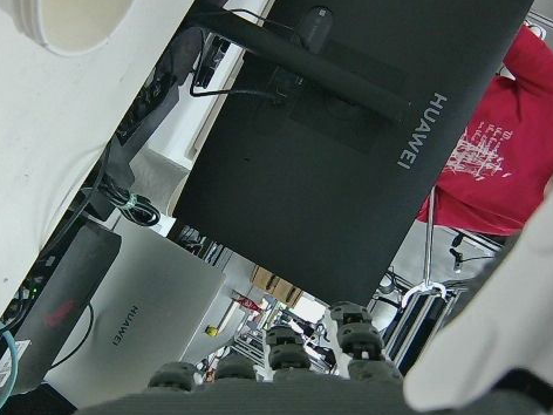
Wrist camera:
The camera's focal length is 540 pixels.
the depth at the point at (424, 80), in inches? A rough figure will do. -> 29
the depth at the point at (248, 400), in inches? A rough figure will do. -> 4
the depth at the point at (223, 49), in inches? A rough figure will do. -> 36
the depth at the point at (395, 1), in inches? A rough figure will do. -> 30
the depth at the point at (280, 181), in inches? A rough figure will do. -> 30
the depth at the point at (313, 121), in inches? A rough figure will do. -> 30
